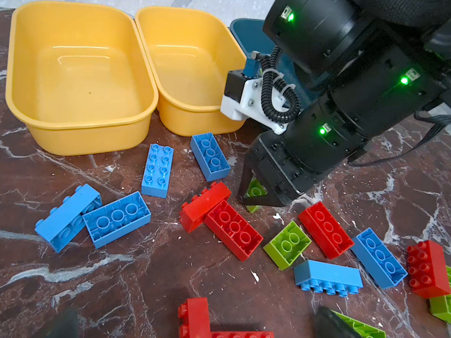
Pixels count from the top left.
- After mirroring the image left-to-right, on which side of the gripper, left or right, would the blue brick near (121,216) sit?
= right
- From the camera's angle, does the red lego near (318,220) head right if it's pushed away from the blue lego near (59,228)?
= yes
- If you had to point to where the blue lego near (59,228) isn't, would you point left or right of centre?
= right
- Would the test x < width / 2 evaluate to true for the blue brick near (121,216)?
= yes
